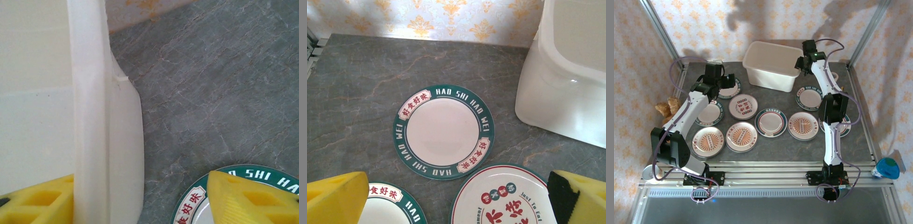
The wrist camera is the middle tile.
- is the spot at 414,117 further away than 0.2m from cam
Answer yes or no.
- Yes.
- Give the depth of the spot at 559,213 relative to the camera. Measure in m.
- 0.083m.
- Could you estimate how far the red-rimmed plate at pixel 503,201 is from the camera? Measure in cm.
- 28.9cm.
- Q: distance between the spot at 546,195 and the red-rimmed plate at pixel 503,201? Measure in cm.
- 6.6cm.
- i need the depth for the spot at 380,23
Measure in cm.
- 41.2cm.
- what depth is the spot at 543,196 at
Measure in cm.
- 28.2cm.
